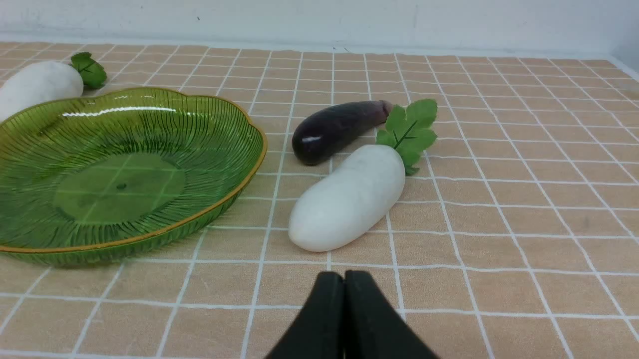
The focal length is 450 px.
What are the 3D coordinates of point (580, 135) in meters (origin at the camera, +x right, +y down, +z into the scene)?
(0.279, -0.058, 0.505)

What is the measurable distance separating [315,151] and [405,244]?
12.7 cm

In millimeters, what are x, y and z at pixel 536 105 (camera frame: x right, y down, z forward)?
(259, -103, 569)

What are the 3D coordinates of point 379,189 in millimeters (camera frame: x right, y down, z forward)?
(37, 1, 334)

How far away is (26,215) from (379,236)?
0.278 metres

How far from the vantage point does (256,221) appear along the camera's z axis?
0.365 m

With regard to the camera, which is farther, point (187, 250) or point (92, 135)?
point (92, 135)

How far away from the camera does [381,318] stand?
0.089 metres

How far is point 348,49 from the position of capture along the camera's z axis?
2.346 ft

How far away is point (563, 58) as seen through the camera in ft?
2.331

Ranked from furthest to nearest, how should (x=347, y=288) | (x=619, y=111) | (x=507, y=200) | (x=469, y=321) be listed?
(x=619, y=111) → (x=507, y=200) → (x=469, y=321) → (x=347, y=288)

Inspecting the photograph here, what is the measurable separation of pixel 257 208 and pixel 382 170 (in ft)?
0.363

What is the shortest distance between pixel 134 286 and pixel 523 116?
18.01 inches

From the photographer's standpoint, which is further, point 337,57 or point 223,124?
point 337,57

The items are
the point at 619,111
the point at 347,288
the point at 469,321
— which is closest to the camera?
the point at 347,288

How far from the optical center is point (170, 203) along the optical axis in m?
0.377

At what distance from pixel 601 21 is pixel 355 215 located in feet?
1.971

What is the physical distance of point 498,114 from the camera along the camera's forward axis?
54.4 centimetres

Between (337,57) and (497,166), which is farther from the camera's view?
(337,57)

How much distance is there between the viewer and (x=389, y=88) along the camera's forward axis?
60.1 centimetres

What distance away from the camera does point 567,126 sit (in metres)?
0.521

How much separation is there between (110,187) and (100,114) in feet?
0.319

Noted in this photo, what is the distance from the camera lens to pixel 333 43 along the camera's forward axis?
717 millimetres
